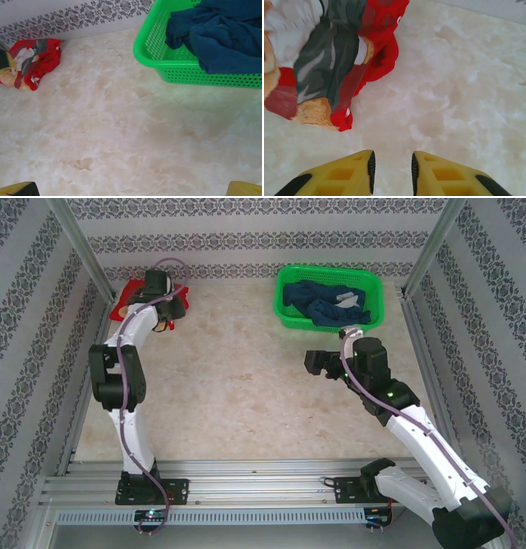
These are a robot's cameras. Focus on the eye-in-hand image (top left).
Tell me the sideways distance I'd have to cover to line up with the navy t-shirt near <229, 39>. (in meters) Right 0.15 meters.
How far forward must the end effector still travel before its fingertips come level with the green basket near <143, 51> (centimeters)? 33 centimeters.
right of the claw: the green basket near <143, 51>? Yes.
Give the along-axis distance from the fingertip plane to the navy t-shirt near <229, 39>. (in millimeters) 239 millimeters.
